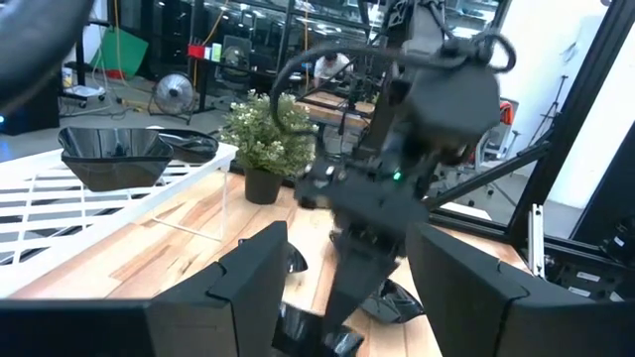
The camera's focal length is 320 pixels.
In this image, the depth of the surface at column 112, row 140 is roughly 0.3 m.
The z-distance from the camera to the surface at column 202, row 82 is 4.3 m.
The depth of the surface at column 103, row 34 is 4.3 m.
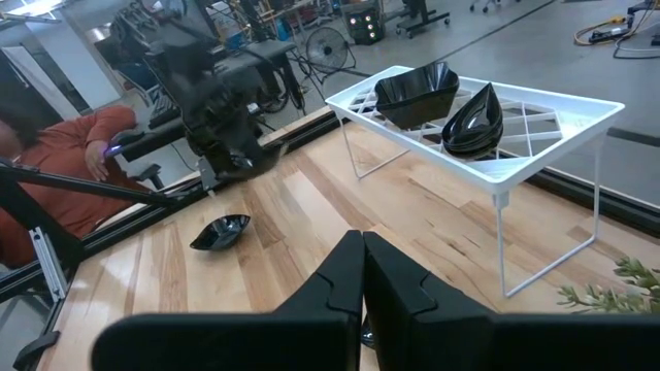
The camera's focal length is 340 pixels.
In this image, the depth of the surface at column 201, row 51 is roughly 0.5 m.
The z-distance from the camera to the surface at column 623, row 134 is 1.8 m.
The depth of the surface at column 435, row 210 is 0.5 m.
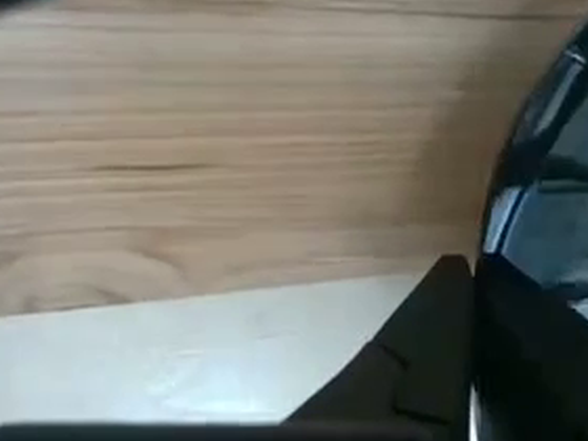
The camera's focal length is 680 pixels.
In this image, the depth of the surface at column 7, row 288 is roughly 0.1 m.
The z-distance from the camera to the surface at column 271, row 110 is 0.1 m.
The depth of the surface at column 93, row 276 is 0.1 m.
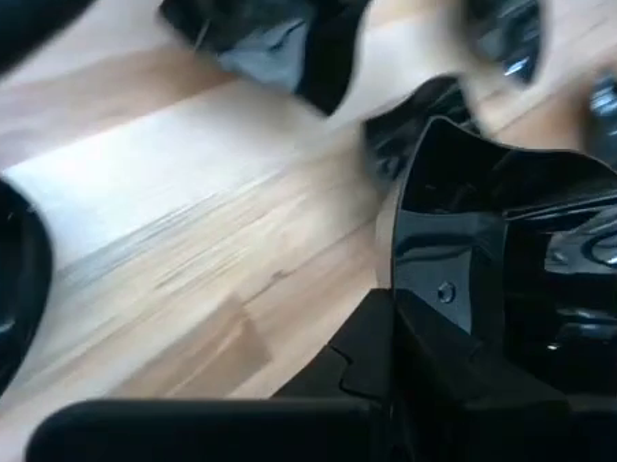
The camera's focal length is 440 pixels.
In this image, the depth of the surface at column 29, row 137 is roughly 0.2 m.
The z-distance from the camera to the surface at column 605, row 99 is 0.3 m.
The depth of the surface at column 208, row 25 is 0.2 m.
